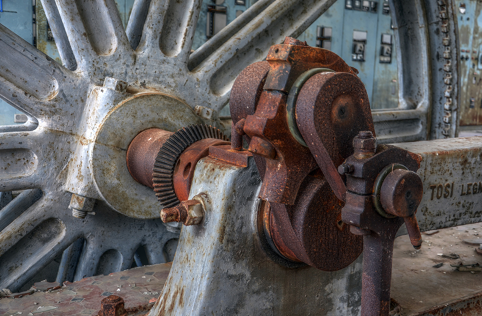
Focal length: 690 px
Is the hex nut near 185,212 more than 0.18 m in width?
nope
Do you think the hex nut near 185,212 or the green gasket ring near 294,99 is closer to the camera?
green gasket ring
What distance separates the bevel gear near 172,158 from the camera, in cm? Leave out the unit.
284.9
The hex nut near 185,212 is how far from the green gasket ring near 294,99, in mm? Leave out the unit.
601
